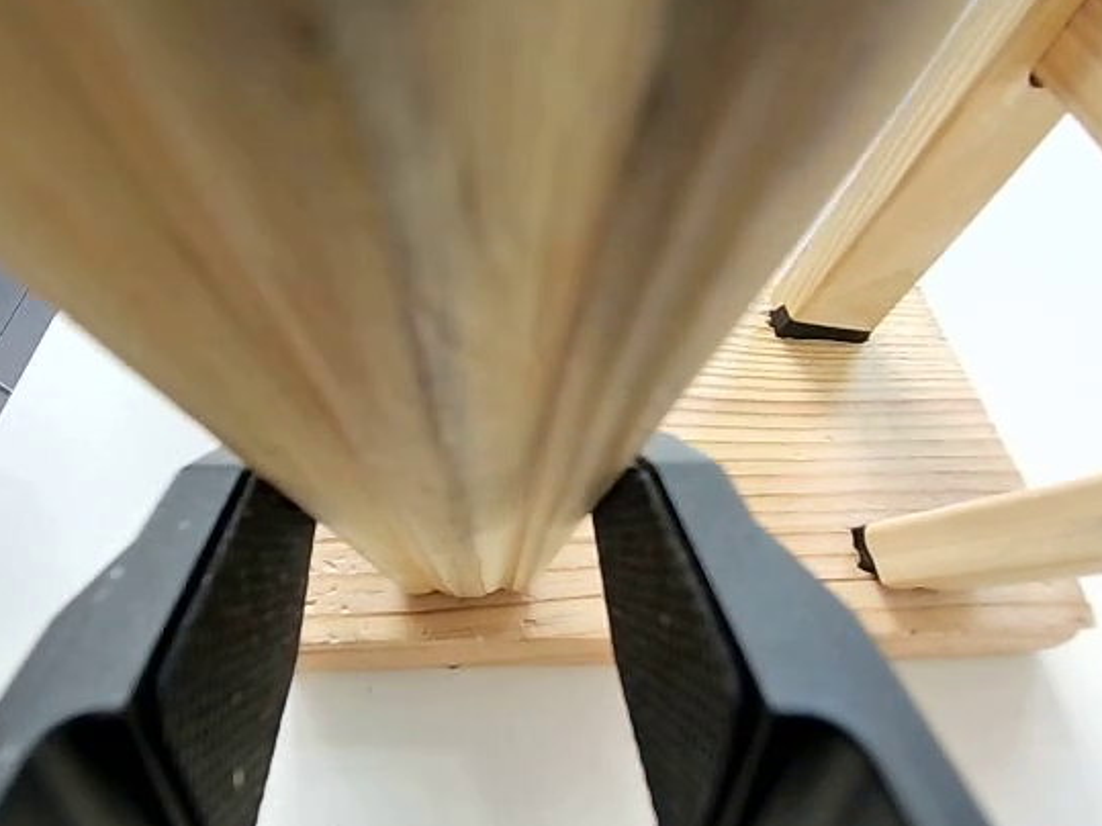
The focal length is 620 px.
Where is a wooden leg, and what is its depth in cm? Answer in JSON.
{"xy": [1074, 528], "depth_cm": 12.6}
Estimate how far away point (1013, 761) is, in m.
0.163
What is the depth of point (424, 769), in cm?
15.4
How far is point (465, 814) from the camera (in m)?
0.150
